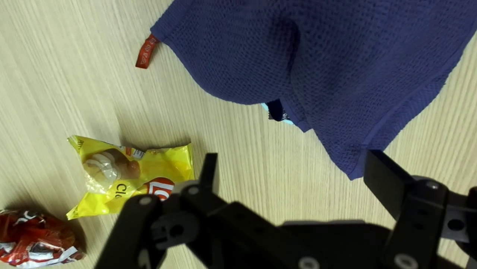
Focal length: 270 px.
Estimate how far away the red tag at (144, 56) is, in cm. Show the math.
Physical span ~ 3.8 cm
Edges: (139, 67), (154, 36)
Apparent span = sqrt((154 - 139)**2 + (67 - 36)**2) = 34 px
Depth = focal length * physical span / apparent span = 270 * 3.8 / 34 = 30.2 cm
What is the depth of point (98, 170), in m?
0.293
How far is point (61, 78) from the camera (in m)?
0.324
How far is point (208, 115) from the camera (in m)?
0.327
